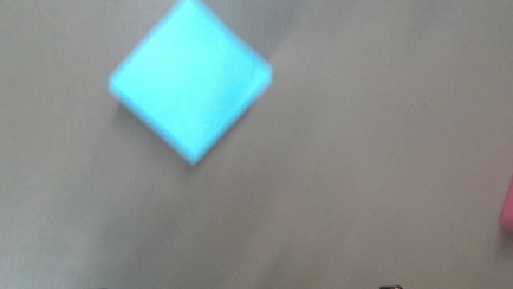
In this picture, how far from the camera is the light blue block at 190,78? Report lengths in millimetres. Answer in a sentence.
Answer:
The distance between the camera and the light blue block at 190,78 comes out to 227 mm.
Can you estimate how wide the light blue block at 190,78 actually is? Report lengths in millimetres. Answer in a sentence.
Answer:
From the image, the width of the light blue block at 190,78 is estimated at 60 mm.
